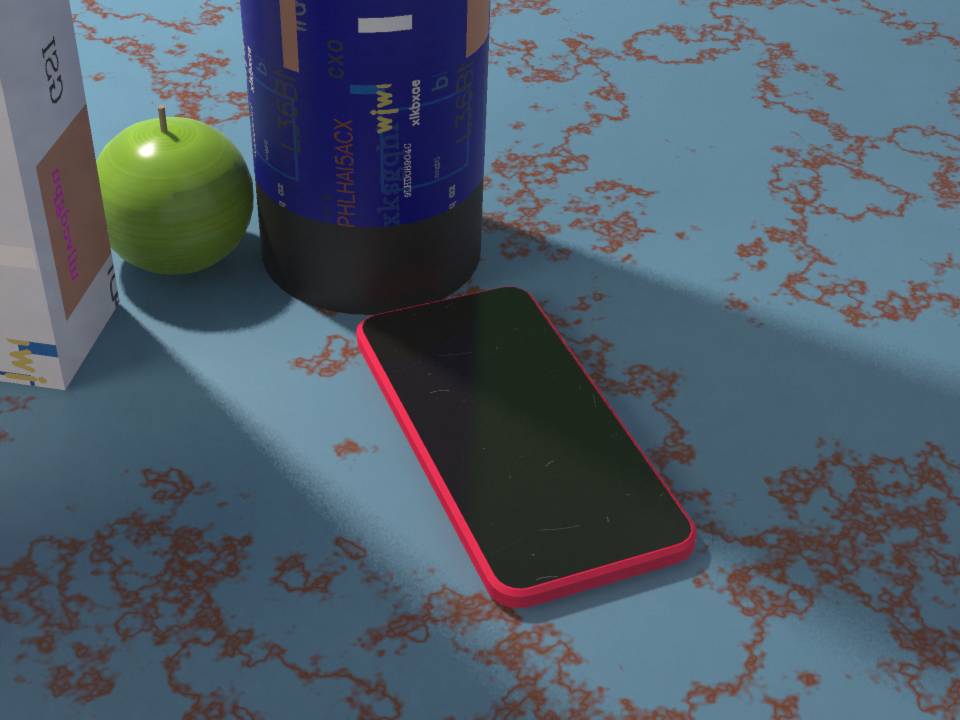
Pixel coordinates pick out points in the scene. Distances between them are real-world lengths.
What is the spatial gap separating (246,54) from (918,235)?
285 millimetres

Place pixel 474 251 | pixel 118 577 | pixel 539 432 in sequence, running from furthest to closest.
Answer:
pixel 474 251 > pixel 539 432 > pixel 118 577

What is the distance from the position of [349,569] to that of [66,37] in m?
0.194

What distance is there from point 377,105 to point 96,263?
11.9cm

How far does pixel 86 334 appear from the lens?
50.2 cm

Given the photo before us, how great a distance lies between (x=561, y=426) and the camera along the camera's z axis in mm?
472

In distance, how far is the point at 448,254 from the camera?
1.730 ft

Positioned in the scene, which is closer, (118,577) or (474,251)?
(118,577)

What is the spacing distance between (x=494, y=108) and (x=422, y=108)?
0.179 metres

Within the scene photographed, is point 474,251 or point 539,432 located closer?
point 539,432

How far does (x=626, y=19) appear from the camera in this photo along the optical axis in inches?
28.71

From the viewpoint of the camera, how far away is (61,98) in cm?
45.6

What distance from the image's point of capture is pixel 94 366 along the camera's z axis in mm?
501

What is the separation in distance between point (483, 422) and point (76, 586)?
141 millimetres

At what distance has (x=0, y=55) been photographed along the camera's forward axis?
411 mm

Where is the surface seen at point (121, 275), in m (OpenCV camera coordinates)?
(-0.139, -0.033, 0.544)

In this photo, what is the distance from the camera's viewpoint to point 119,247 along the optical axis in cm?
52.2

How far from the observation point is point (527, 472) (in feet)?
1.491

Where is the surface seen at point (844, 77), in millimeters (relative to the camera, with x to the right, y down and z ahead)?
(179, -139, 687)

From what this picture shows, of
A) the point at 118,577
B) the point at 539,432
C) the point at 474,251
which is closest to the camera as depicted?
the point at 118,577

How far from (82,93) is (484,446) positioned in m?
0.180

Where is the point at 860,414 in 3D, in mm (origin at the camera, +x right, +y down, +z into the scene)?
(134, 19, 494)

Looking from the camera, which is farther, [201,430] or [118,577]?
[201,430]
